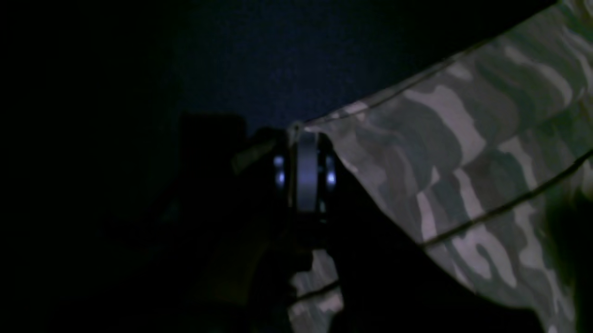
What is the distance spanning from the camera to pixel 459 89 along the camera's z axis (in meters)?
0.150

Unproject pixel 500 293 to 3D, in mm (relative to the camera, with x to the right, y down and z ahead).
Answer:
(119, 75, 149)

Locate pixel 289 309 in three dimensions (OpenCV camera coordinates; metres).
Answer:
(-0.007, 0.084, 0.151)

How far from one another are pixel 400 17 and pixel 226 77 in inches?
4.52

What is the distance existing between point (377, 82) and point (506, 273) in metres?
0.138

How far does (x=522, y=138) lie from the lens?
0.150 meters

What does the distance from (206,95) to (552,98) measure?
20.9 centimetres

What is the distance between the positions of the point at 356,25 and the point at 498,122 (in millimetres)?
103

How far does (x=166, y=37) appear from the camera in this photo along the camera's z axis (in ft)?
0.531

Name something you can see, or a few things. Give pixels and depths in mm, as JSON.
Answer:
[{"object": "shirt", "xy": [463, 152], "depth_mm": 149}]

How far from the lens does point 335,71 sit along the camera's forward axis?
15.5 cm

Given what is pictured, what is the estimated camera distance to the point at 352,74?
0.155 metres

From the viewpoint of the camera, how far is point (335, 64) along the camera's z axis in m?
0.156

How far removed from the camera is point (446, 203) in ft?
0.500

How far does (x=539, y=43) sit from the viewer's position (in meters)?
0.149
